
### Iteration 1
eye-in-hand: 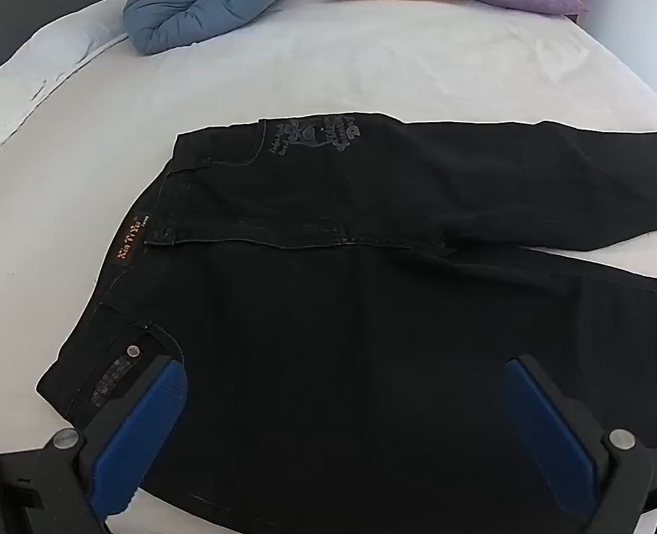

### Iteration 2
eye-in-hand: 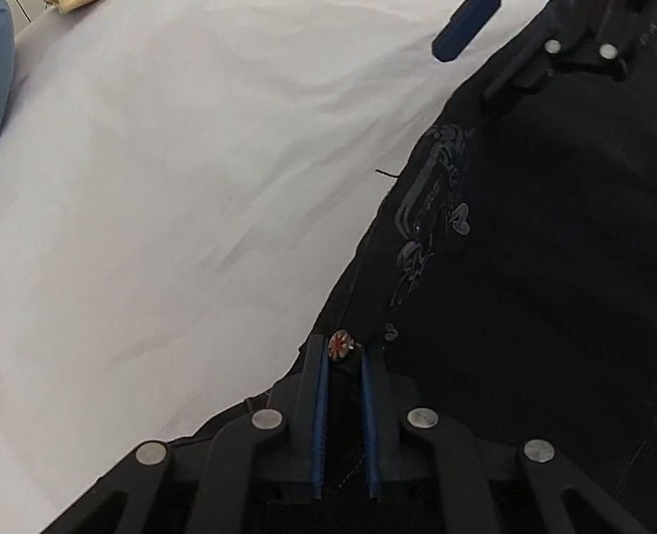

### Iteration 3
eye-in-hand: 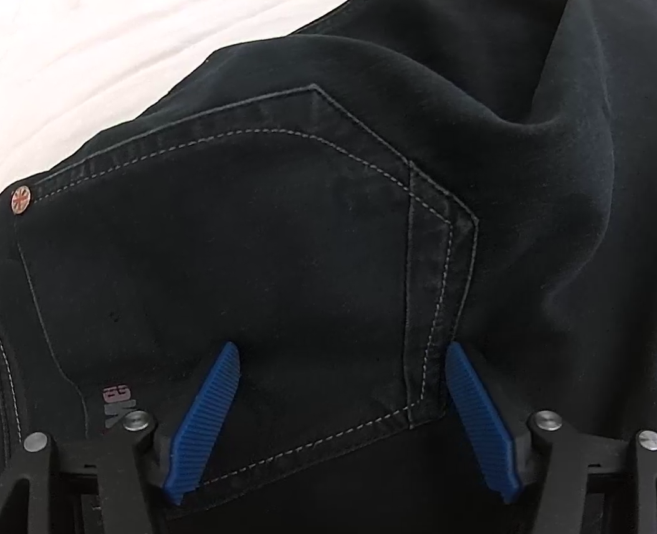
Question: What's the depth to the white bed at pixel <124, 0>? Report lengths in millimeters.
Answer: About 213 millimetres from the camera.

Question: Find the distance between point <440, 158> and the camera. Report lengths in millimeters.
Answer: 116 millimetres, roughly.

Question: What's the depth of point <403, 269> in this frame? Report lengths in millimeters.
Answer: 119 millimetres or so.

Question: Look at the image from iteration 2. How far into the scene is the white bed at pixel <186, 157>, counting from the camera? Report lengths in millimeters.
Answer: Maybe 261 millimetres.

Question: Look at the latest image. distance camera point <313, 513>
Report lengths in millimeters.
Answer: I'd estimate 108 millimetres.

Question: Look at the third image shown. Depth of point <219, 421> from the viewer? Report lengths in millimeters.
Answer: Somewhere near 98 millimetres.

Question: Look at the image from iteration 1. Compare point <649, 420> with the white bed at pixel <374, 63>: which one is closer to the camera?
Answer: Point <649, 420>.

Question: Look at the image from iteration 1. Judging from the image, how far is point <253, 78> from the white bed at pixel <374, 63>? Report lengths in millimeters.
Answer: That's roughly 199 millimetres.

